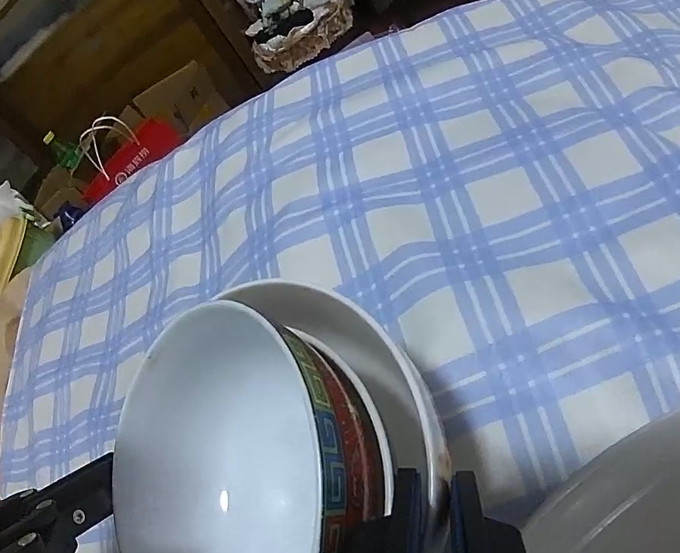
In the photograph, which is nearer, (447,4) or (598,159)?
(598,159)

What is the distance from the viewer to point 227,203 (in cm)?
30.2

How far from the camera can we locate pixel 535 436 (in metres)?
0.142

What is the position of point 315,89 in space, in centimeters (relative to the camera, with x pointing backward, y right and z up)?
(-32.3, -2.2, 13.7)

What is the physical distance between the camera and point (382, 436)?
0.379 ft

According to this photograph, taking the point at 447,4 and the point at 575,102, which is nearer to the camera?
the point at 575,102

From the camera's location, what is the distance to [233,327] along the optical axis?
145 millimetres

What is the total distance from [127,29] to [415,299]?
4.375 feet

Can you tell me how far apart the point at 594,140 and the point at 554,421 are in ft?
0.459

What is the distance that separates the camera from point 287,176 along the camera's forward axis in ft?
0.913

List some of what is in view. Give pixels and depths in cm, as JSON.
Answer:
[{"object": "plain white plate", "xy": [356, 326], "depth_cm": 14.1}]

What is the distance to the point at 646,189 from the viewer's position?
16.9cm

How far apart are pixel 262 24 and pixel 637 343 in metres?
1.237

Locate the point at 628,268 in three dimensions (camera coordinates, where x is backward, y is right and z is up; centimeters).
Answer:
(-15.7, 11.0, 0.7)

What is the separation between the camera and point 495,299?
17.3 centimetres

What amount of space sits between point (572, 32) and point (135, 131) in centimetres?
90.0

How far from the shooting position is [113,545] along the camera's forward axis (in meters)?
0.216
